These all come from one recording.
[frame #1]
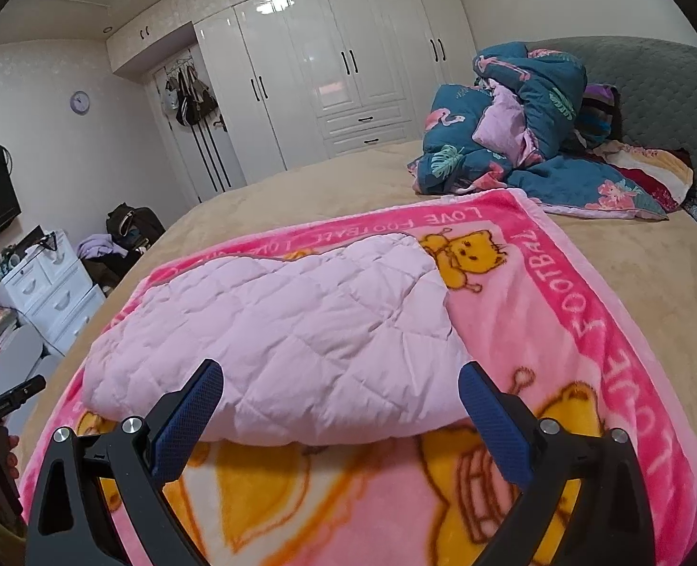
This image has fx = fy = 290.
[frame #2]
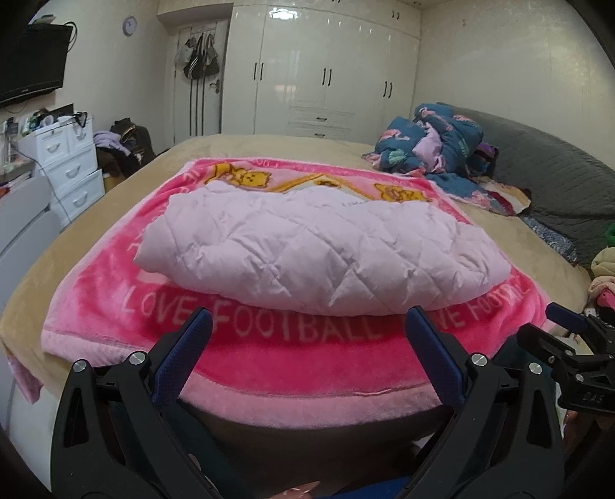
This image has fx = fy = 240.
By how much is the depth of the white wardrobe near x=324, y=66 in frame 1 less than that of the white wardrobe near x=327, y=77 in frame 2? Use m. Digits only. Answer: 0.33
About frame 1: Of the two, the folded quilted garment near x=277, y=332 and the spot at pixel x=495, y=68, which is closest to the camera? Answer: folded quilted garment near x=277, y=332
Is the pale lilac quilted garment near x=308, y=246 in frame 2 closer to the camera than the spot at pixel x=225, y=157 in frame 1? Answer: Yep.
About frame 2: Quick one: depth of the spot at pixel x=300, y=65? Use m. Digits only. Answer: 2.14
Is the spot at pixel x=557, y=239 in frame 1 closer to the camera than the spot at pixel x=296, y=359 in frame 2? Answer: Nope.
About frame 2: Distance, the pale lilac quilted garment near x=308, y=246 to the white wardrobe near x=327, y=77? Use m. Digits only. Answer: 2.81
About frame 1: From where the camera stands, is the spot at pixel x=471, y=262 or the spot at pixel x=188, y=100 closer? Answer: spot at pixel x=471, y=262
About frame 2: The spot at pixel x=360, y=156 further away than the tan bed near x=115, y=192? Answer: Yep.
